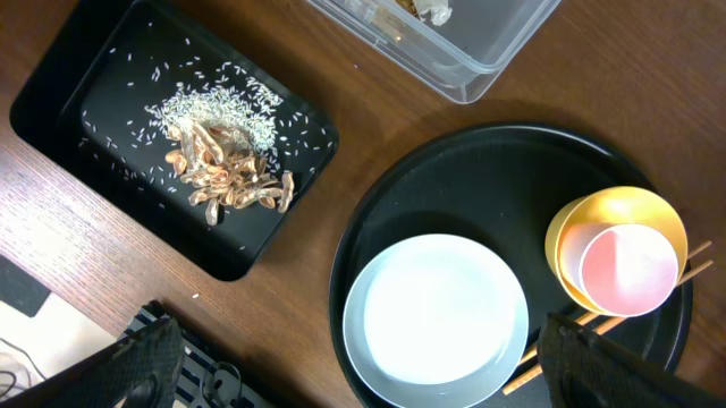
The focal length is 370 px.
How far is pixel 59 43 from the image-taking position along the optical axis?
341mm

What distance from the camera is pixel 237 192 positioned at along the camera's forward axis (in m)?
0.376

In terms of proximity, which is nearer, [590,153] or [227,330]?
[590,153]

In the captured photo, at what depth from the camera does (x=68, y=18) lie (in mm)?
337

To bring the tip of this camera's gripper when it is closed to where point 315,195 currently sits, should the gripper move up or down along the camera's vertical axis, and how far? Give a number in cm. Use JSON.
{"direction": "up", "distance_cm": 4.4}

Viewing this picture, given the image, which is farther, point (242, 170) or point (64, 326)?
point (64, 326)

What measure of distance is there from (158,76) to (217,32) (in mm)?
76

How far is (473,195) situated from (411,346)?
0.173 m

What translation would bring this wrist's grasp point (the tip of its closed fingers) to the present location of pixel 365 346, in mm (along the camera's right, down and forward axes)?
(2, 116, 295)

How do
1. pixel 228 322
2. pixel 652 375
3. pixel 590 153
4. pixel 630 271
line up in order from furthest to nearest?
1. pixel 228 322
2. pixel 590 153
3. pixel 630 271
4. pixel 652 375

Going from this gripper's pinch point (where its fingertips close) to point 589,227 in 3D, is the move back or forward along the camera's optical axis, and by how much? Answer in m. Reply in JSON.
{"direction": "forward", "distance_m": 0.224}

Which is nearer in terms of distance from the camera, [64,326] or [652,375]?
[652,375]

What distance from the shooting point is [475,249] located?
1.223 ft

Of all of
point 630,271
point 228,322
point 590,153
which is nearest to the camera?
point 630,271

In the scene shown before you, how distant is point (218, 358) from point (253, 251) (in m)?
0.122

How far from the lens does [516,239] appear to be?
38.6cm

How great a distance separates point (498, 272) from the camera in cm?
37.7

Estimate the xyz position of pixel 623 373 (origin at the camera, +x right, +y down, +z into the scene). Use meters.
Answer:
(0.046, 0.030, 0.065)

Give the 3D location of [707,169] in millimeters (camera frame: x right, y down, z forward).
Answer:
(358, -37, 381)

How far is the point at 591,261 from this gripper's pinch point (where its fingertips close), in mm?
277

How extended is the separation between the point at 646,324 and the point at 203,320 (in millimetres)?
475

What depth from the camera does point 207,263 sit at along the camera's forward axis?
0.374 meters

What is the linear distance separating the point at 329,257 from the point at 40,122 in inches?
12.71

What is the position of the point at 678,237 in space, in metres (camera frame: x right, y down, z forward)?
(0.285, 0.029, 0.331)

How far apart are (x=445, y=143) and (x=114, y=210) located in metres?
0.355

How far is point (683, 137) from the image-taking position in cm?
37.9

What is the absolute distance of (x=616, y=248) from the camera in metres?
0.297
